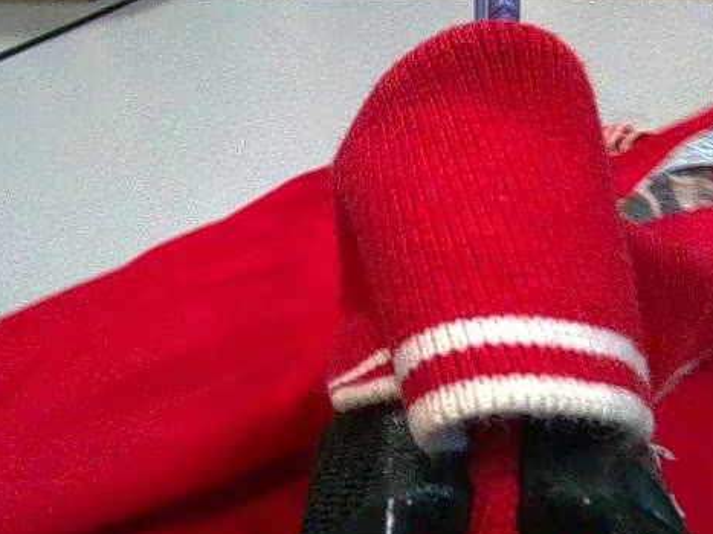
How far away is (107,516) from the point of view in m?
0.175

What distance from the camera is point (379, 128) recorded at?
0.226ft

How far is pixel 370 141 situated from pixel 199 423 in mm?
145

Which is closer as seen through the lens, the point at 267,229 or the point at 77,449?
the point at 77,449

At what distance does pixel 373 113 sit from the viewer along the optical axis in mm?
70

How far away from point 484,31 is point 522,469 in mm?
45

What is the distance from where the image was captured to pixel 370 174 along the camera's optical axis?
0.223ft

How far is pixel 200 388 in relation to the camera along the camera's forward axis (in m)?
0.211

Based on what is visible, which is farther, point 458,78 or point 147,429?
point 147,429

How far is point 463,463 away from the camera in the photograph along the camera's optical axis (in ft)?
0.195

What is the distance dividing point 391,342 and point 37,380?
8.49 inches

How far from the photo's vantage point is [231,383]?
0.206 m

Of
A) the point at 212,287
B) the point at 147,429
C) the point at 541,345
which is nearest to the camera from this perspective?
the point at 541,345

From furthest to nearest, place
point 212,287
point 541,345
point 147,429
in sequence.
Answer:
point 212,287
point 147,429
point 541,345

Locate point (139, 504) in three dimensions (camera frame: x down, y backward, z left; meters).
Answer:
(0.067, -0.177, 0.061)

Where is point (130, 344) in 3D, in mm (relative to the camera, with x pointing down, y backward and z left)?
(30, -242, 86)

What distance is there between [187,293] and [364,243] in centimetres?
21.1

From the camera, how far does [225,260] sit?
0.287 meters

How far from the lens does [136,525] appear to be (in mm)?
178

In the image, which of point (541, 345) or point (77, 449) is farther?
point (77, 449)

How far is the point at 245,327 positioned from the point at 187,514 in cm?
7.5

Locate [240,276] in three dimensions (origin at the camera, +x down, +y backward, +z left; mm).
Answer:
(5, -272, 50)
